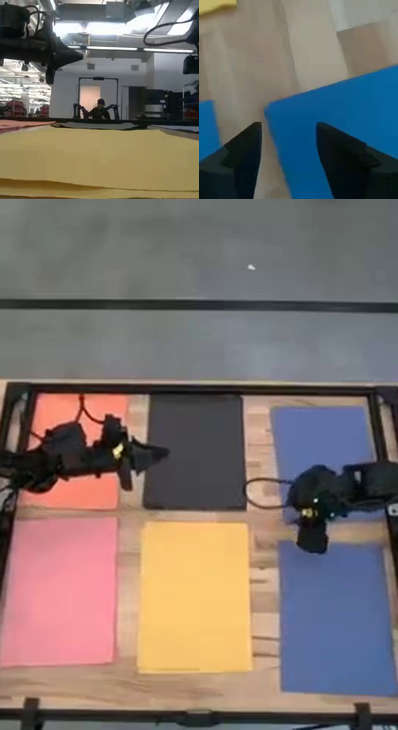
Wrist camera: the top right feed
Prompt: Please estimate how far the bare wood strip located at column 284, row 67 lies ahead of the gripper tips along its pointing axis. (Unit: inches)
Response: 1.5

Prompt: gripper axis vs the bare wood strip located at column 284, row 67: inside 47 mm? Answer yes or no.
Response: yes

